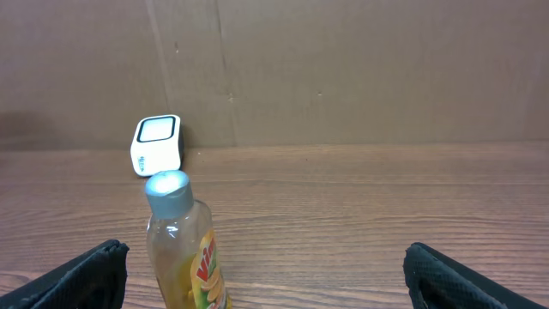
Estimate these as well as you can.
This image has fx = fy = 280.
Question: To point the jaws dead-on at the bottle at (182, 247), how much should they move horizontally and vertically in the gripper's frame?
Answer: The gripper should go 6.6 centimetres to the left and 7.5 centimetres down.

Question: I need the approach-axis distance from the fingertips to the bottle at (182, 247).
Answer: Something like 8.3 centimetres.

